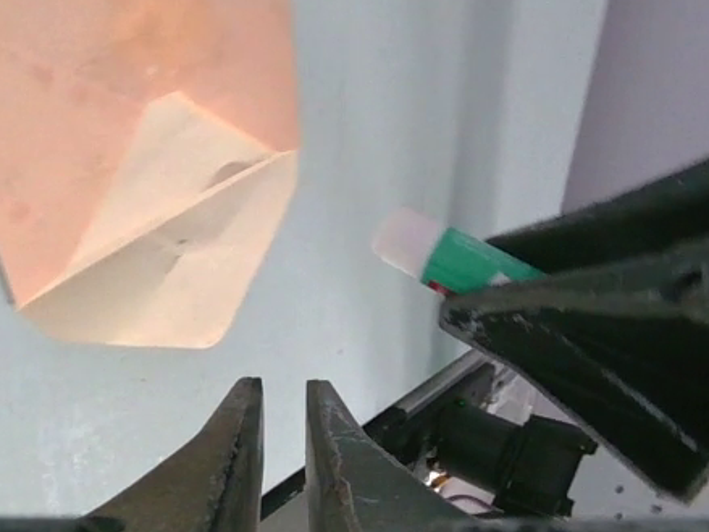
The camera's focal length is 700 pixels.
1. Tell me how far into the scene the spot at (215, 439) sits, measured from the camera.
10.4 cm
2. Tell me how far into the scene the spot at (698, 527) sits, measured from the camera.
3.5 cm
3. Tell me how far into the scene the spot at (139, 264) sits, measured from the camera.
27.0 cm
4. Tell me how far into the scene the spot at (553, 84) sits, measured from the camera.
63.1 cm
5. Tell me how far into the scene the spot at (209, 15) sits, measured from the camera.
27.0 cm
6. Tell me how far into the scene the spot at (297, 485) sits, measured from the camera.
43.5 cm
